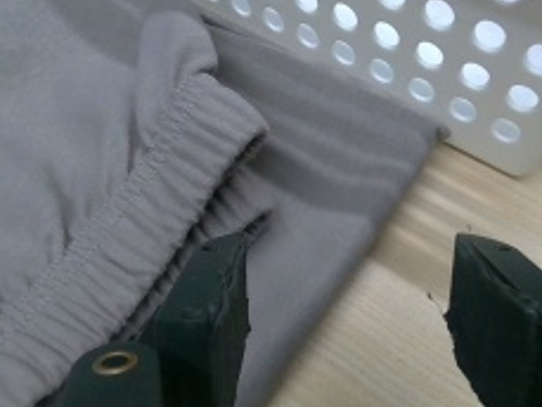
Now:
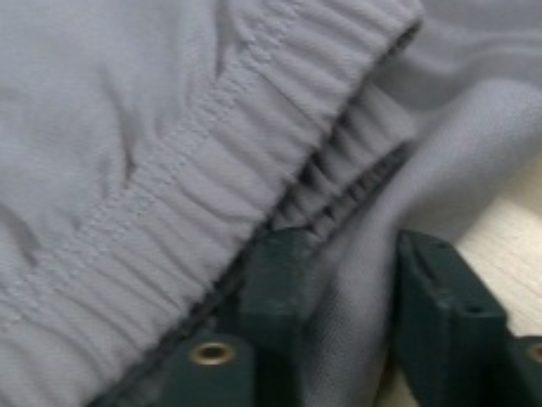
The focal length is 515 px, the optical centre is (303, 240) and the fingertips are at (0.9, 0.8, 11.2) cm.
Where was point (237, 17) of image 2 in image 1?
[143, 130]
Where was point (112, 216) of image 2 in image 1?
[54, 276]
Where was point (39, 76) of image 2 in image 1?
[0, 174]
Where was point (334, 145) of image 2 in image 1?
[214, 216]
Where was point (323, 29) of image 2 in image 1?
[196, 141]
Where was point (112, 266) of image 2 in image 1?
[54, 310]
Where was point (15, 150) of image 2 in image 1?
out of view
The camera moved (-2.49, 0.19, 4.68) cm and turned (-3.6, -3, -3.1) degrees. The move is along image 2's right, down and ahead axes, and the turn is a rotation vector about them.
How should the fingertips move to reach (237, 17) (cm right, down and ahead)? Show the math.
Same point in image 1: (143, 130)
Lens distortion: small
With the camera's turn undone = (143, 130) rotated by (3.6, 3, 3.1) degrees = (177, 90)
Shift in y = 90 - 17 = 73 px
Pixels from centre = 90 - 240 = -150 px
Depth = (focal length · move down - pixels from centre · move ahead) / shift = (515 · 0.19 - (-150) · 4.68) / 73 = (97.85 - (-702)) / 73 = 799.85 / 73 = 11.0 cm
Right of the camera = (x - centre x) · depth / focal length = (237 - 303) · 11.0 / 515 = -1.4 cm
Down from the camera = (y - centre y) · depth / focal length = (17 - 240) · 11.0 / 515 = -4.8 cm
From the fingertips = (right, down, depth) - fingertips = (-1.4, -4.8, 11.0) - (0.9, 0.8, 11.2) = (-2.3, -5.6, -0.2) cm
Would the fingertips close on that exact spot? no
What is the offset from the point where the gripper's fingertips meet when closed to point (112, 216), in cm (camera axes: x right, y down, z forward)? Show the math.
Same point in image 1: (54, 276)
Lens distortion: small
With the camera's turn undone = (54, 276) rotated by (3.6, 3, 3.1) degrees = (86, 231)
Shift in x = 86 - 112 = -26 px
Pixels from centre = 86 - 303 = -217 px
Depth = (focal length · move right - pixels from centre · move ahead) / shift = (515 · (-2.49) - (-217) · 4.68) / (-26) = (-1282.35 - (-1015.56)) / (-26) = -266.79 / (-26) = 10.3 cm
Right of the camera = (x - centre x) · depth / focal length = (112 - 303) · 10.3 / 515 = -3.8 cm
Down from the camera = (y - centre y) · depth / focal length = (216 - 240) · 10.3 / 515 = -0.5 cm
From the fingertips = (right, down, depth) - fingertips = (-3.8, -0.5, 10.3) - (0.9, 0.8, 11.2) = (-4.7, -1.3, -0.9) cm
Would the fingertips close on that exact spot? maybe
